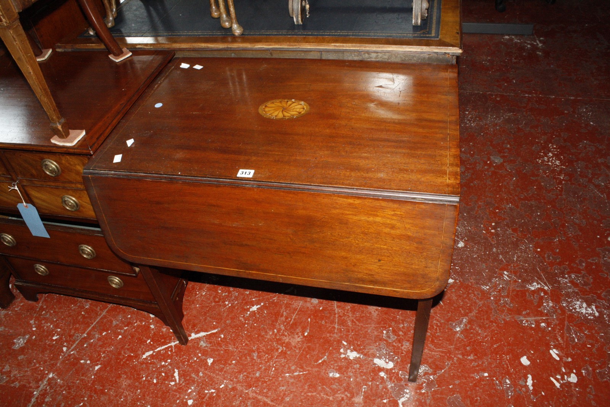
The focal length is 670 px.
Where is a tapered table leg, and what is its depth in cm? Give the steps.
Position in the image: (419, 336)
Opposite edges: (411, 381), (426, 299)
Span in the image = √((426 - 411)² + (381 - 299)²) = 83 px
Physical span ≈ 20.3 cm
Distance from the camera = focal length · physical span / span in the image = 670 · 20.3 / 83 = 163.9 cm
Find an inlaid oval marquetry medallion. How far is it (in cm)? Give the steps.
Position in the image: (283, 109)
Opposite edges: (259, 109), (309, 108)
Span in the image = √((309 - 259)² + (109 - 108)²) = 50 px
Physical span ≈ 12.0 cm
Distance from the camera = focal length · physical span / span in the image = 670 · 12.0 / 50 = 160.8 cm
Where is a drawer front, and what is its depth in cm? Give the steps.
Position in the image: (81, 278)
Opposite edges: (12, 266), (152, 294)
Span in the image = √((152 - 12)² + (294 - 266)²) = 143 px
Physical span ≈ 40.5 cm
Distance from the camera = focal length · physical span / span in the image = 670 · 40.5 / 143 = 189.8 cm
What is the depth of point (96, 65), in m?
1.822
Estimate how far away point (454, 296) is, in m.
1.997
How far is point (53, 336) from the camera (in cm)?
199.2
